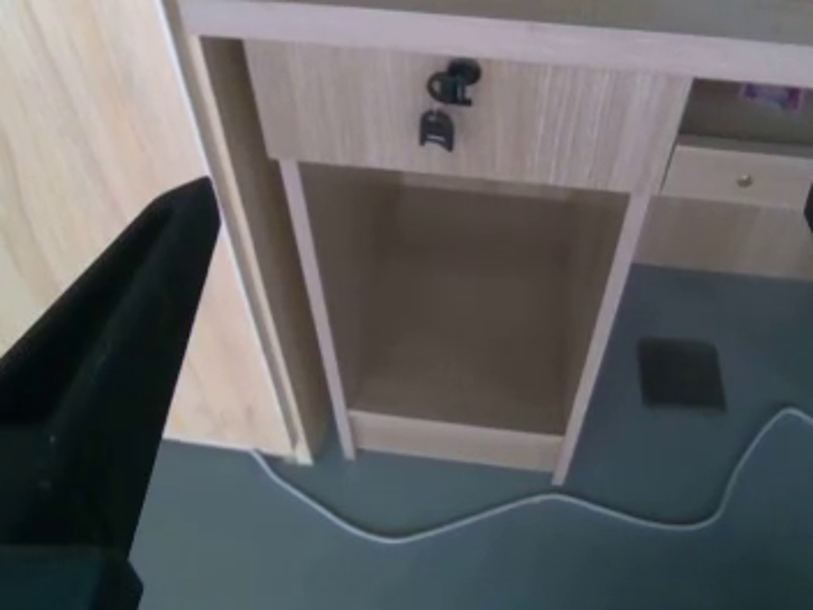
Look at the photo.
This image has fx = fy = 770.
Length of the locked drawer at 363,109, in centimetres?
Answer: 28.4 cm
